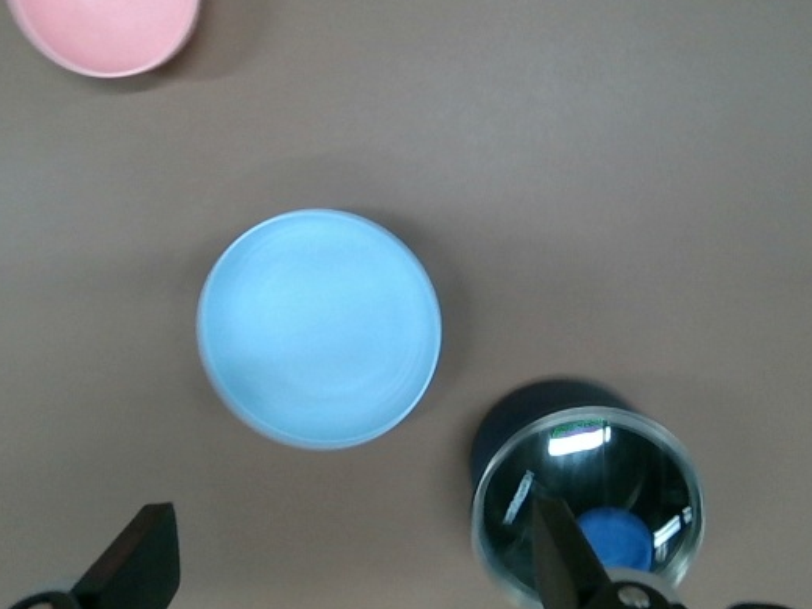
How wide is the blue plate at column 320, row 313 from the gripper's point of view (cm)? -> 19.9 cm.
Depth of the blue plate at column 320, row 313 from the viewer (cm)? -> 51.0 cm.
